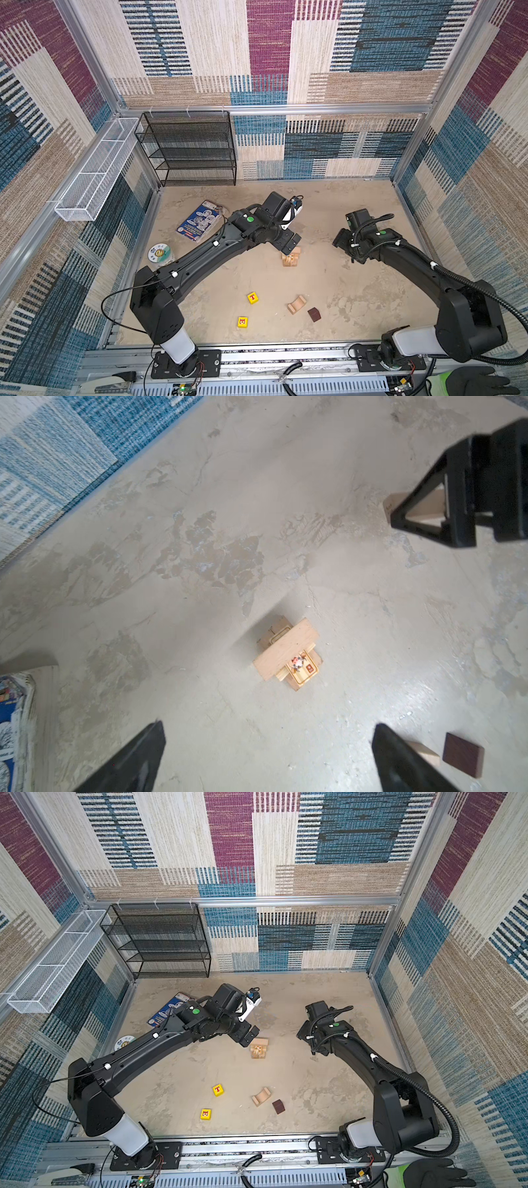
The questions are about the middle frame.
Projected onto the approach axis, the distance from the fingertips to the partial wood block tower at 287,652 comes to 12.3 cm.
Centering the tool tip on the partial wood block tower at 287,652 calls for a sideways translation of 2.3 cm right.
